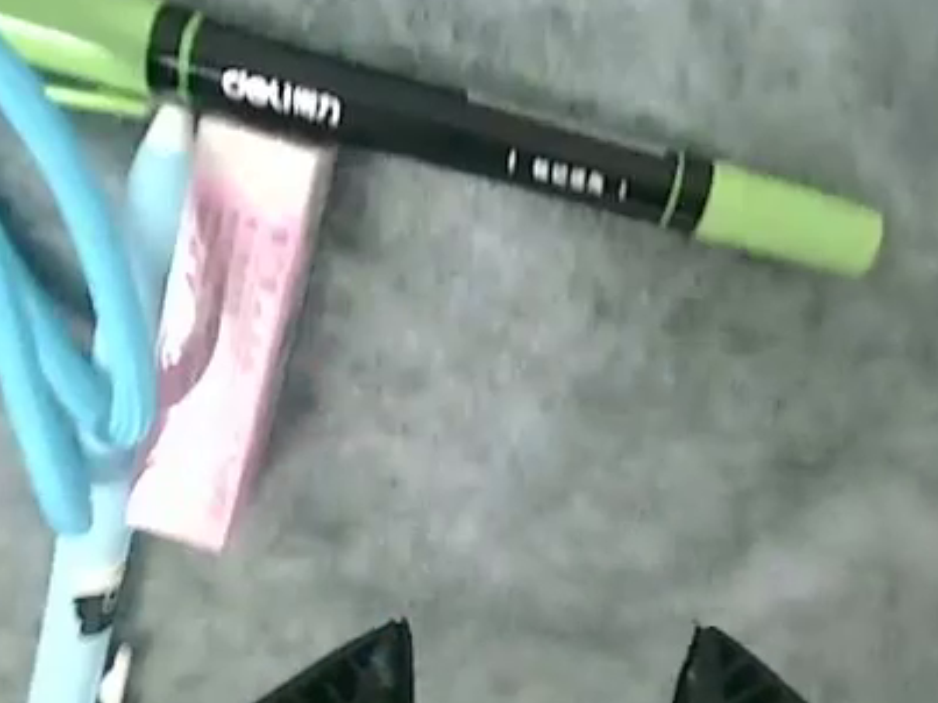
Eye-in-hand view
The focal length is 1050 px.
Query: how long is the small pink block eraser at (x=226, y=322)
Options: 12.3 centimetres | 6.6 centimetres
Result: 6.6 centimetres
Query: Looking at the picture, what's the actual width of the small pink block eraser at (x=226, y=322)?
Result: 1.9 centimetres
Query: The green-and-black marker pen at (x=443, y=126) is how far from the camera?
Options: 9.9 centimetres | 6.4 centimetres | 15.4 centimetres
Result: 15.4 centimetres
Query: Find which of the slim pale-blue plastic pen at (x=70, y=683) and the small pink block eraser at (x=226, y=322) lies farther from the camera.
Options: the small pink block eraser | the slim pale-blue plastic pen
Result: the slim pale-blue plastic pen
